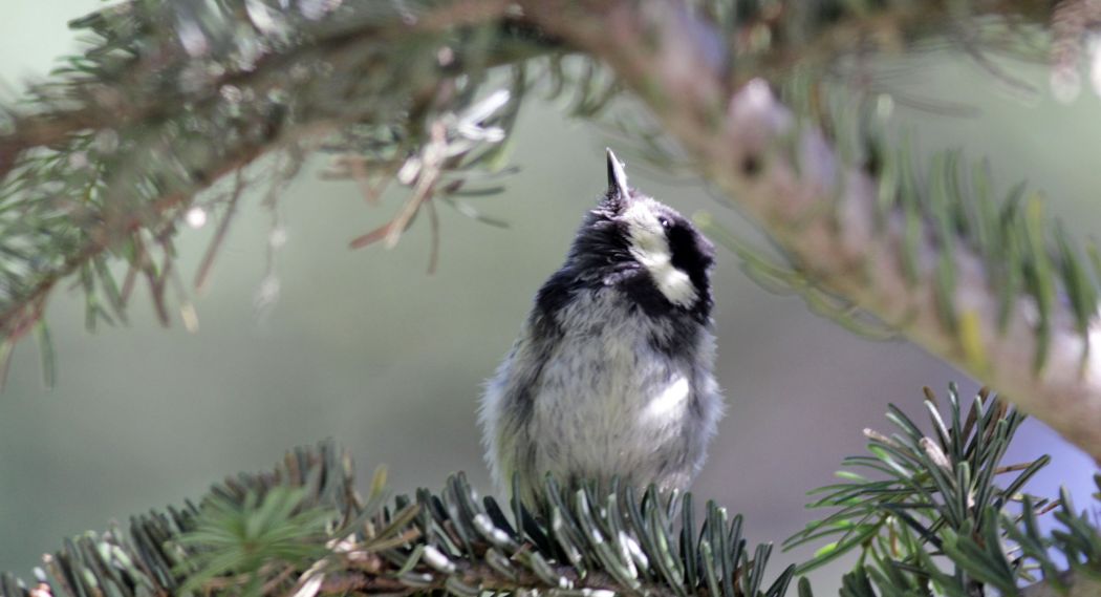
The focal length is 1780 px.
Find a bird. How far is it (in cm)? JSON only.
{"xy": [611, 357], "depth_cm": 34.2}
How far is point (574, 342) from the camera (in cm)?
34.4
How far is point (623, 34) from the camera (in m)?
0.197
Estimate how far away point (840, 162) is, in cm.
20.0
